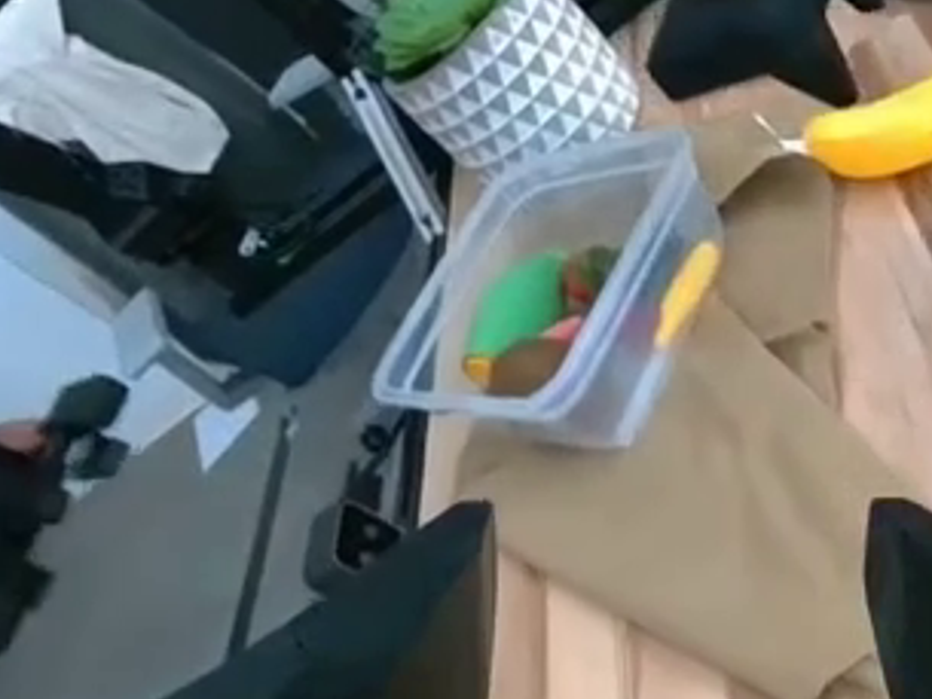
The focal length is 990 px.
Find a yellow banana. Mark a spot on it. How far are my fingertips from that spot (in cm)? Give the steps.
Where the fingertips would meet: pixel (697, 541), depth: about 10.9 cm
Yellow banana: pixel (881, 138), depth: about 46.0 cm
Ahead = object depth - fingertip depth = 46.0 - 10.9 = 35.1 cm
Right of the fingertips: about 12.0 cm
Down from the fingertips: about -12.7 cm
Distance = sqrt(ahead^2 + right^2 + down^2) = sqrt(35.1^2 + 12.0^2 + (-12.7)^2) = 39.2 cm
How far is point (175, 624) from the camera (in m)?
2.488
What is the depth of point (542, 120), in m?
0.625
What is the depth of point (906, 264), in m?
0.439
